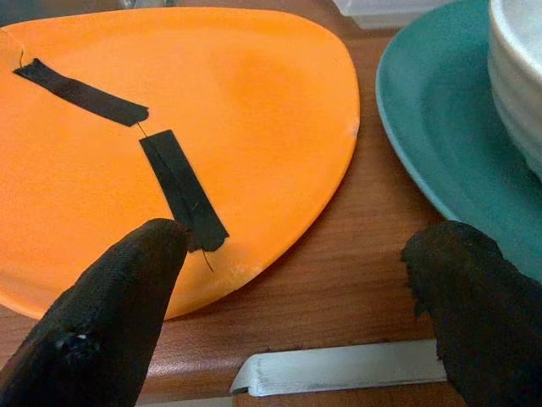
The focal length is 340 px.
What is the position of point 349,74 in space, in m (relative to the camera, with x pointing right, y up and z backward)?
(0.045, 0.072, -0.193)

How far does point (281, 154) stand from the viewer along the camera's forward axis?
0.166 m

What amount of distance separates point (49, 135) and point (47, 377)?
0.164 meters

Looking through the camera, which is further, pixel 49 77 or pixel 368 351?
pixel 49 77

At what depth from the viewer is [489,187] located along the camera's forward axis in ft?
0.464

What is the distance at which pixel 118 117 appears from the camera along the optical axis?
0.186m

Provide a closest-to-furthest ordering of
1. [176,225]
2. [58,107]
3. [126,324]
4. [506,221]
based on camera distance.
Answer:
[126,324] → [176,225] → [506,221] → [58,107]

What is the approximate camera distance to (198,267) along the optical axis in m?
0.129

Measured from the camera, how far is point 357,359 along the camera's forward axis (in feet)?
0.387

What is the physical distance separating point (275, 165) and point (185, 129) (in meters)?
0.055

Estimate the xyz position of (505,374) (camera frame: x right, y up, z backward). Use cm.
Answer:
(4.3, -3.1, -6.2)

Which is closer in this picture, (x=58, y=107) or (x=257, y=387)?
(x=257, y=387)

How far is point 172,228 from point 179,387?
0.059 m

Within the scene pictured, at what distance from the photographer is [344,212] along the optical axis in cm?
15.0

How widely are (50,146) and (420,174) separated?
17.5 cm

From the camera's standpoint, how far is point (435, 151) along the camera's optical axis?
0.477 ft

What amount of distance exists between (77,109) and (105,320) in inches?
6.72

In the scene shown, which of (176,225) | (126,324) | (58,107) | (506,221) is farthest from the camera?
(58,107)

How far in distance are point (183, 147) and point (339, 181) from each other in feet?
0.261

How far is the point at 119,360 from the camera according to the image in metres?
0.063

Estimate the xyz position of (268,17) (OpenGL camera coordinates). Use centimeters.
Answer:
(-0.2, 12.5, -23.3)

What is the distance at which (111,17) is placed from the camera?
233 mm

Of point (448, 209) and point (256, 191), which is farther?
point (256, 191)
